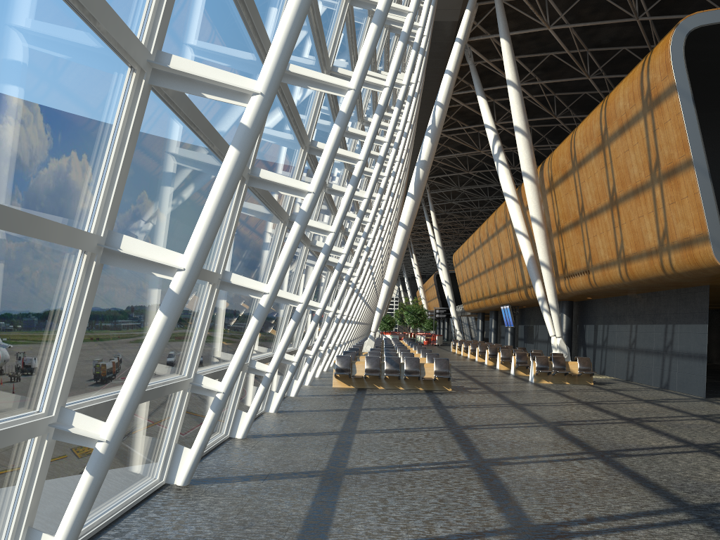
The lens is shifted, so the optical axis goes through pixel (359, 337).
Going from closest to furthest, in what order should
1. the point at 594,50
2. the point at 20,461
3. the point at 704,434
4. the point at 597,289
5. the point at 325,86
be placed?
the point at 20,461
the point at 325,86
the point at 704,434
the point at 597,289
the point at 594,50

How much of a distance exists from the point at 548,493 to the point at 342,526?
249cm

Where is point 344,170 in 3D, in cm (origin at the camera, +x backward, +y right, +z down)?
(-1419, -36, -382)

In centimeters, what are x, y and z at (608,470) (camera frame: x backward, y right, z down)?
(-770, 309, 165)

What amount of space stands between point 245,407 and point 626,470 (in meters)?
5.83

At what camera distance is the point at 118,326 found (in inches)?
176

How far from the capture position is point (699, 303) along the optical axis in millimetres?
17059

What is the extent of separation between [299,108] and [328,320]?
22.6ft

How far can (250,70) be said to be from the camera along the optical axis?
576 centimetres

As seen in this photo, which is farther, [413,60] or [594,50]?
[594,50]

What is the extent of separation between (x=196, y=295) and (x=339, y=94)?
2.52 meters

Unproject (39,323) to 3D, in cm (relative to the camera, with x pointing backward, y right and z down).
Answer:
(-343, -177, -7)

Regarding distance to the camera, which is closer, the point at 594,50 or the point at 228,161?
the point at 228,161

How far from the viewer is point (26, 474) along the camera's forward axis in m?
3.74

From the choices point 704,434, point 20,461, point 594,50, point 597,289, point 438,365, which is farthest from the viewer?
point 594,50

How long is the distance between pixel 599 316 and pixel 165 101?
76.9 feet

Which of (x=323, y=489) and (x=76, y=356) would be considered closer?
(x=76, y=356)

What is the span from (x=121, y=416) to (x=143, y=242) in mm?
1052

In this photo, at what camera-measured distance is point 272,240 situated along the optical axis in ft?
28.7

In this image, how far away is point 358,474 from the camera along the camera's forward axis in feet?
23.3

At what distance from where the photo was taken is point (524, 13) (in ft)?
92.0

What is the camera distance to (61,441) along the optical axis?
3783 millimetres

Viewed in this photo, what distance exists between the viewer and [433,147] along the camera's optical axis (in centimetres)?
2290
